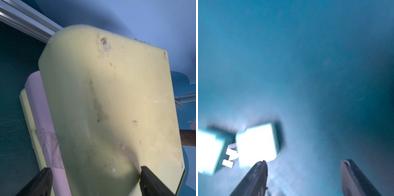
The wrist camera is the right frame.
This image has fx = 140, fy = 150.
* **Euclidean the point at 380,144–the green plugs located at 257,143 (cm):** 17
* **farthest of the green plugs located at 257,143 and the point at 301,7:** point at 301,7
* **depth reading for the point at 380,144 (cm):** 20
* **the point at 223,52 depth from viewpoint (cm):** 23
